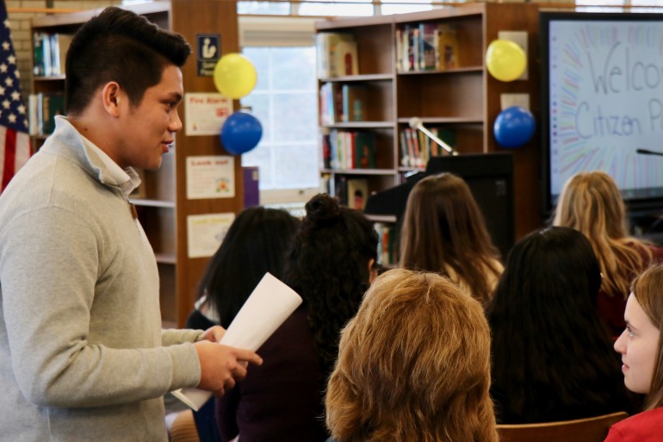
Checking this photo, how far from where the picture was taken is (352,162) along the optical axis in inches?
330

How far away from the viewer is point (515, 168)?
703 cm

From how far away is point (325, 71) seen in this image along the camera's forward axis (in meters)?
8.44

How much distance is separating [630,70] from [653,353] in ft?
19.6

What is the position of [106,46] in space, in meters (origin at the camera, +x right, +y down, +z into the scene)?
(-0.38, -0.29, 1.84)

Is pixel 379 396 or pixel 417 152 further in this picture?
pixel 417 152

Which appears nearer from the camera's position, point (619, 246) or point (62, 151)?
point (62, 151)

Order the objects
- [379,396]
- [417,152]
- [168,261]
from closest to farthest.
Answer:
[379,396]
[168,261]
[417,152]

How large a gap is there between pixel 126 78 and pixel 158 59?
0.24 ft

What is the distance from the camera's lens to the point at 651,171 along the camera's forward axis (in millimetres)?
7712

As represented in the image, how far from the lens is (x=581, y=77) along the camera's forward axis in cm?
720

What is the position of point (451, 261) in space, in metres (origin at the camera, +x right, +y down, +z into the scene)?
(0.39, 0.13, 3.53)

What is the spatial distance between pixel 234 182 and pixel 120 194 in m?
4.64

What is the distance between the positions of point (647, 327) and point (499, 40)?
5.15m

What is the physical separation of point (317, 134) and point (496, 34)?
2.53 m

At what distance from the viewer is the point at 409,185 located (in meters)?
5.62

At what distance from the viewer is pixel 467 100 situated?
7459mm

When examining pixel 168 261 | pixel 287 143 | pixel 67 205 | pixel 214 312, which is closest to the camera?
pixel 67 205

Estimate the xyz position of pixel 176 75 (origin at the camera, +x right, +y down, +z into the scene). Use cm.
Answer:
(-28, -26, 192)

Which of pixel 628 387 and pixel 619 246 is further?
pixel 619 246

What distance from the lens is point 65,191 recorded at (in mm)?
1729

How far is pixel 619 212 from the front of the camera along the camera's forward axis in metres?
3.90

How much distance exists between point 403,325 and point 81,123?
28.8 inches
